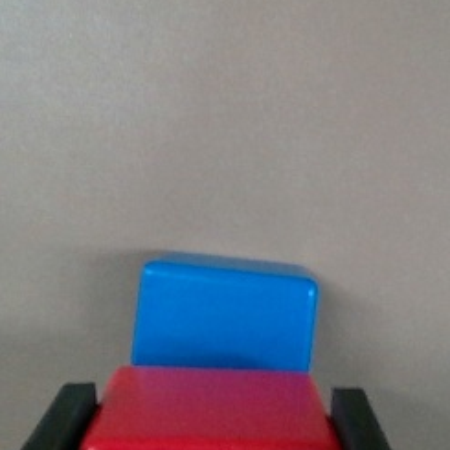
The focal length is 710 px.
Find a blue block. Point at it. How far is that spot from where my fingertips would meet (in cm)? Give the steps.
Where the fingertips would meet: at (220, 427), depth ≈ 16.4 cm
Blue block: at (208, 311), depth ≈ 19.8 cm
Forward = object depth − fingertip depth = 19.8 − 16.4 = 3.4 cm
Right of the fingertips ≈ -0.6 cm
Down from the fingertips ≈ -2.0 cm
Total distance = √(forward² + right² + down²) = √(3.4² + (-0.6)² + (-2.0)²) = 4.0 cm
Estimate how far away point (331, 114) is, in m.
0.246
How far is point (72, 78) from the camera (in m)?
0.244
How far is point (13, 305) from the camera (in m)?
0.241
